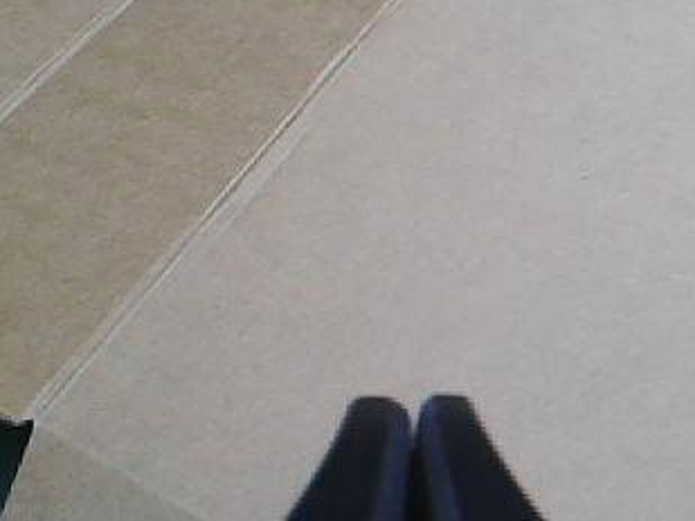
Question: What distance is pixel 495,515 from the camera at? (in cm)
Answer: 9.3 cm.

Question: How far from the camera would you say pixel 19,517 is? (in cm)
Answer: 27.3 cm.

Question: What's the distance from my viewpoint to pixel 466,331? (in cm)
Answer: 29.0 cm.

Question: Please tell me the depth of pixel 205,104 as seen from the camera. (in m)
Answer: 0.351 m.

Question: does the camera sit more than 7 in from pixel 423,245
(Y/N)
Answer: Y.

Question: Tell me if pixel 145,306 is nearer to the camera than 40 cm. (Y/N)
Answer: Y.

